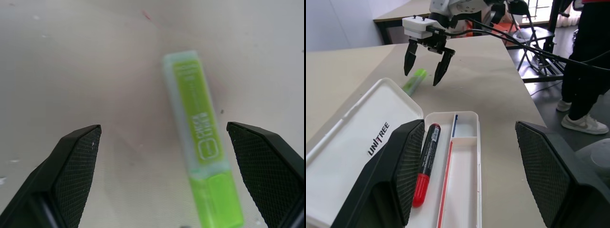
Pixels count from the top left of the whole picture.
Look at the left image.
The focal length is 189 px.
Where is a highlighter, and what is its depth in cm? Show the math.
Location: (196, 129)
Edges: (183, 146), (220, 136)
Apparent span = sqrt((220 - 183)^2 + (146 - 136)^2) = 38 px
Physical span: about 2.3 cm
Distance = focal length * physical span / apparent span = 189 * 2.3 / 38 = 11.4 cm
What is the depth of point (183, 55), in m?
0.127
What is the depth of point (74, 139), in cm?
7.3
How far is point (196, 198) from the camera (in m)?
0.115
